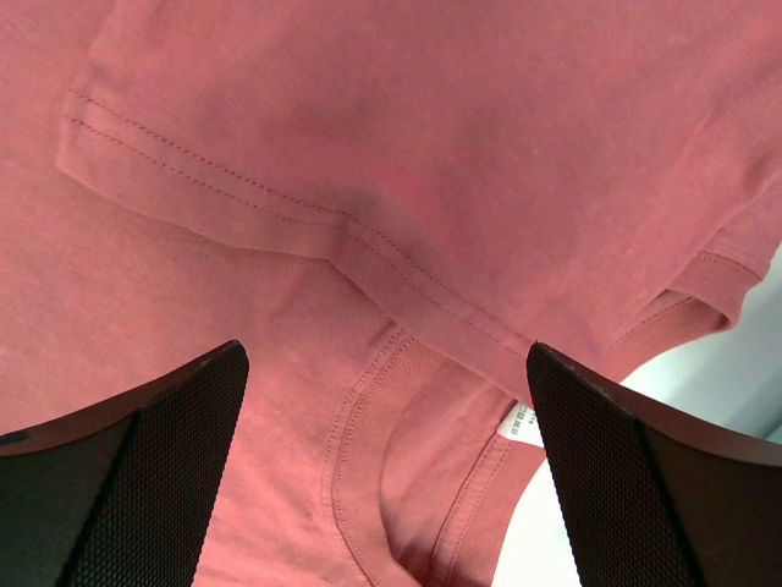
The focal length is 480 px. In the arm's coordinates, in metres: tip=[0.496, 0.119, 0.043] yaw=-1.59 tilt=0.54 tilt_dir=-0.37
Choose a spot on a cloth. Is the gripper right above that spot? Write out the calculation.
Cloth: pixel (386, 195)
Going straight down, the gripper lands at: (372, 321)
Offset right in the picture ≈ 0.004 m
Offset up in the picture ≈ 0.045 m
Picture right, in the arm's axes = (cos(yaw), sin(yaw)) = (cos(-1.59), sin(-1.59)) = (-0.019, -1.000)
Picture up, in the arm's axes = (-sin(yaw), cos(yaw)) = (1.000, -0.019)
Move = offset right × picture right + offset up × picture up = 0.004 × (-0.019, -1.000) + 0.045 × (1.000, -0.019) = (0.045, -0.005) m
New position = tip + move = (0.496, 0.119) + (0.045, -0.005) = (0.541, 0.114) m
Length of the move = √(0.045² + (-0.005)²) = 0.045 m
Lined up (within 0.02 m)? 0.045 ≥ 0.02, so no
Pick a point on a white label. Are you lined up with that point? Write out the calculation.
White label: pixel (519, 424)
Going straight down, the gripper lands at: (372, 321)
Offset right in the picture ≈ 0.062 m
Offset up in the picture ≈ -0.052 m
Picture right, in the arm's axes = (cos(yaw), sin(yaw)) = (cos(-1.59), sin(-1.59)) = (-0.019, -1.000)
Picture up, in the arm's axes = (-sin(yaw), cos(yaw)) = (1.000, -0.019)
Move = offset right × picture right + offset up × picture up = 0.062 × (-0.019, -1.000) + (-0.052) × (1.000, -0.019) = (-0.053, -0.061) m
New position = tip + move = (0.496, 0.119) + (-0.053, -0.061) = (0.443, 0.058) m
Length of the move = √((-0.053)² + (-0.061)²) = 0.081 m
Lined up (within 0.02 m)? 0.081 ≥ 0.02, so no
